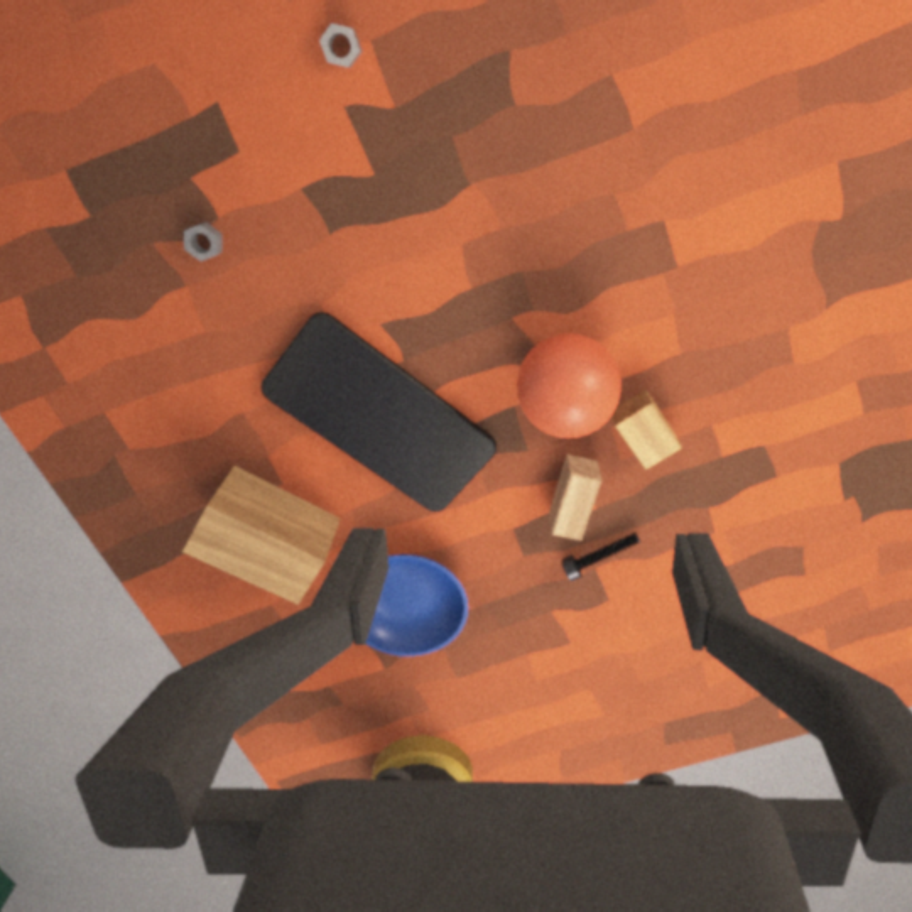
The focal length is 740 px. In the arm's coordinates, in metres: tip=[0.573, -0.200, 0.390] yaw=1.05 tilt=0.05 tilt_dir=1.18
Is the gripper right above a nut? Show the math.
Nut: at (330, 51)
Spot straight below the gripper: (507, 252)
Offset right in the image ≈ -0.097 m
Offset up in the image ≈ 0.111 m
Image right, in the arm's axes = (cos(yaw), sin(yaw)) = (cos(1.05), sin(1.05)) = (0.498, 0.867)
Image up, in the arm's axes = (-sin(yaw), cos(yaw)) = (-0.867, 0.498)
Move = offset right · image right + offset up · image up = -0.097 · (0.498, 0.867) + 0.111 · (-0.867, 0.498) = (-0.145, -0.029) m
Goal = tip + move = (0.573, -0.200) + (-0.145, -0.029) = (0.428, -0.229) m
Distance to move = √((-0.145)² + (-0.029)²) = 0.148 m
Lined up (within 0.02 m)? 0.148 ≥ 0.02, so no
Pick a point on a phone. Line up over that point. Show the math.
Phone: at (377, 412)
Spot straight below the gripper: (507, 252)
Offset right in the image ≈ -0.090 m
Offset up in the image ≈ -0.107 m
Image right, in the arm's axes = (cos(yaw), sin(yaw)) = (cos(1.05), sin(1.05)) = (0.498, 0.867)
Image up, in the arm's axes = (-sin(yaw), cos(yaw)) = (-0.867, 0.498)
Move = offset right · image right + offset up · image up = -0.090 · (0.498, 0.867) + (-0.107) · (-0.867, 0.498) = (0.048, -0.131) m
Goal = tip + move = (0.573, -0.200) + (0.048, -0.131) = (0.621, -0.331) m
Distance to move = √(0.048² + (-0.131)²) = 0.140 m
Lined up to begin with (within 0.02 m)? 0.140 ≥ 0.02, so no
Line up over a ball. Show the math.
Ball: at (568, 385)
Spot straight below the gripper: (507, 252)
Offset right in the image ≈ 0.036 m
Offset up in the image ≈ -0.066 m
Image right, in the arm's axes = (cos(yaw), sin(yaw)) = (cos(1.05), sin(1.05)) = (0.498, 0.867)
Image up, in the arm's axes = (-sin(yaw), cos(yaw)) = (-0.867, 0.498)
Move = offset right · image right + offset up · image up = 0.036 · (0.498, 0.867) + (-0.066) · (-0.867, 0.498) = (0.075, -0.002) m
Goal = tip + move = (0.573, -0.200) + (0.075, -0.002) = (0.648, -0.202) m
Distance to move = √(0.075² + (-0.002)²) = 0.075 m
Lined up to begin with (within 0.02 m)? 0.075 ≥ 0.02, so no
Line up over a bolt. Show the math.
Bolt: at (597, 556)
Spot straight below the gripper: (507, 252)
Offset right in the image ≈ 0.067 m
Offset up in the image ≈ -0.225 m
Image right, in the arm's axes = (cos(yaw), sin(yaw)) = (cos(1.05), sin(1.05)) = (0.498, 0.867)
Image up, in the arm's axes = (-sin(yaw), cos(yaw)) = (-0.867, 0.498)
Move = offset right · image right + offset up · image up = 0.067 · (0.498, 0.867) + (-0.225) · (-0.867, 0.498) = (0.228, -0.054) m
Goal = tip + move = (0.573, -0.200) + (0.228, -0.054) = (0.801, -0.254) m
Distance to move = √(0.228² + (-0.054)²) = 0.234 m
Lined up to begin with (within 0.02 m)? 0.234 ≥ 0.02, so no
